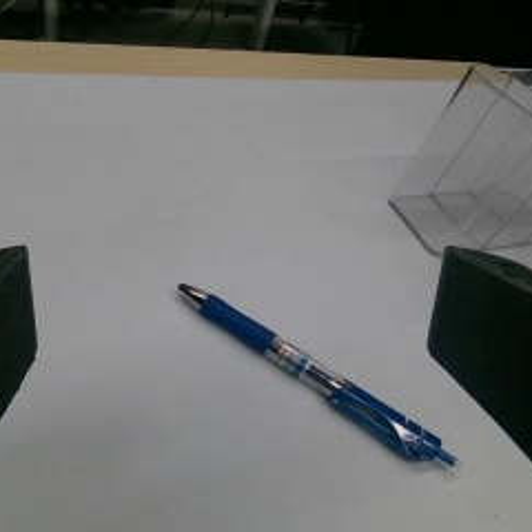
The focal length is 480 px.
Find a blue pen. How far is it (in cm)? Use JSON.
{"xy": [313, 373], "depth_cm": 23.1}
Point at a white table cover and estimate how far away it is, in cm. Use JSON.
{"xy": [65, 156], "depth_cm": 31.1}
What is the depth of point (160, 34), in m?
1.899
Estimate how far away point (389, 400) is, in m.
0.236
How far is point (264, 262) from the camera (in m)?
0.284
